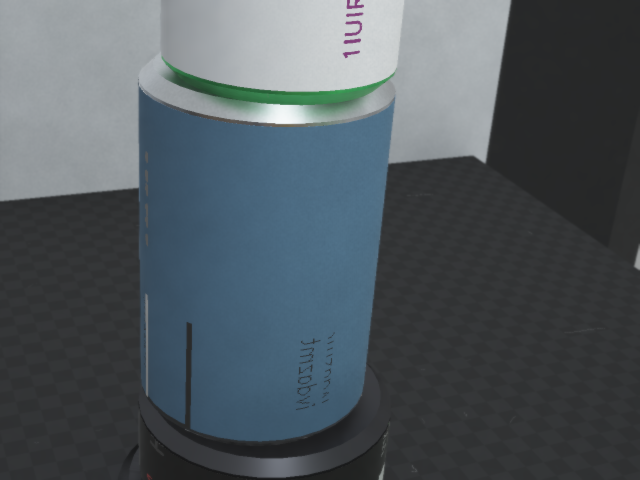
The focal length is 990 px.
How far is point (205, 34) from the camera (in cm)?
24.9
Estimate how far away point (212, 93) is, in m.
0.259
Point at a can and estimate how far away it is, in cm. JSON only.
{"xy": [257, 257], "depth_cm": 27.1}
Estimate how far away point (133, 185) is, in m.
0.644
